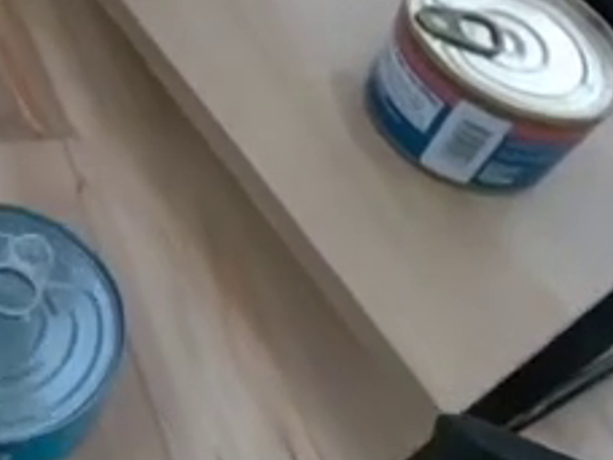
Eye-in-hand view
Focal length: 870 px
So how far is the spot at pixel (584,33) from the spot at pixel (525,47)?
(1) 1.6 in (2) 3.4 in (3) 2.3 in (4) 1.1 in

(4) 1.1 in

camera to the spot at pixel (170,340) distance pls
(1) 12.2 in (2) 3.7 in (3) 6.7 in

(1) 12.2 in

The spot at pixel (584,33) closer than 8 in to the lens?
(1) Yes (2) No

(2) No

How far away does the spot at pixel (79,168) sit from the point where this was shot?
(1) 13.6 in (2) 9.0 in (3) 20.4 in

(1) 13.6 in

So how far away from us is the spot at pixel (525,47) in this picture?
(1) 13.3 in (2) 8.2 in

(1) 13.3 in

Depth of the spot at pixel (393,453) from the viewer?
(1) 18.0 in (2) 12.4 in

(2) 12.4 in

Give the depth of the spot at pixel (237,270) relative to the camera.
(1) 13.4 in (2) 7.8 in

(1) 13.4 in

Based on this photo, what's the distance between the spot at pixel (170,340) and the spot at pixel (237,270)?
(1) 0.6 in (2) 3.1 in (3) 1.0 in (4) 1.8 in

(4) 1.8 in

